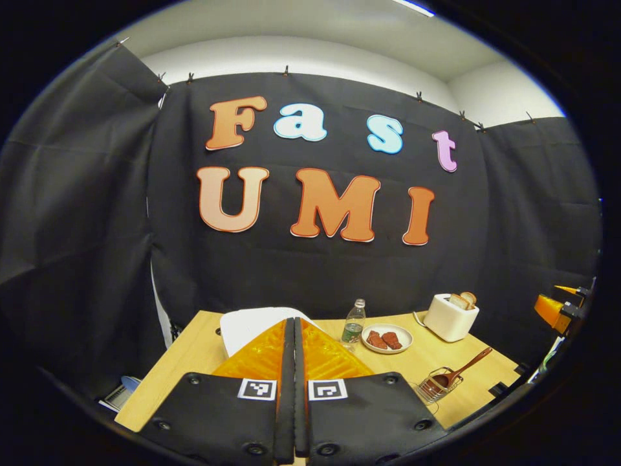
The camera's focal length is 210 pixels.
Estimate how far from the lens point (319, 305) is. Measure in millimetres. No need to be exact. 884 mm.
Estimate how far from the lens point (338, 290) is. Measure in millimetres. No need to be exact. 882 mm.
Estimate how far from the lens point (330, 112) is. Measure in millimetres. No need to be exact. 791 mm.
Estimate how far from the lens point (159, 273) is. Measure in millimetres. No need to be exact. 795 mm.
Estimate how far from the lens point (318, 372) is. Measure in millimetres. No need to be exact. 75 mm.
